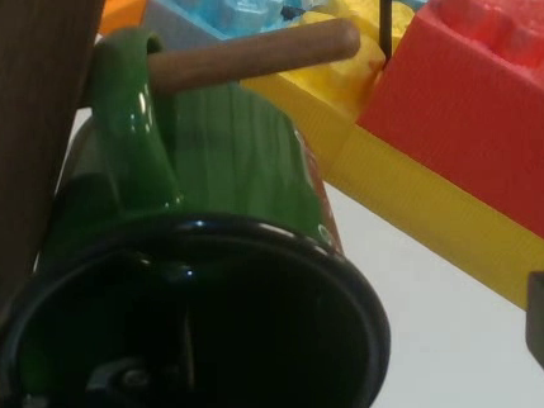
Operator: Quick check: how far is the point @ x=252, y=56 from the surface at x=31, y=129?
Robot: approx 5.0 centimeters
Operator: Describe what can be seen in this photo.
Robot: A shiny green mug with a dark rim is in the foreground, with its opening towards the camera and a wooden rod by its handle. Behind it are large toy building bricks in red, yellow and blue. A dark brown shape runs along the left edge, and part of a dark object shows at the right edge.
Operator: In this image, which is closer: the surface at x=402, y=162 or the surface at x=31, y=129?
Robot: The surface at x=31, y=129 is in front.
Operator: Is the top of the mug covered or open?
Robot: Open, with no lid
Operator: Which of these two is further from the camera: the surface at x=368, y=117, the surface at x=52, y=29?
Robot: It's the surface at x=368, y=117.
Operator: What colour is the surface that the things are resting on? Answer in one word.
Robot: White
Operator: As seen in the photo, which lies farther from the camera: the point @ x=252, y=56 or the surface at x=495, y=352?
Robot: It's the surface at x=495, y=352.
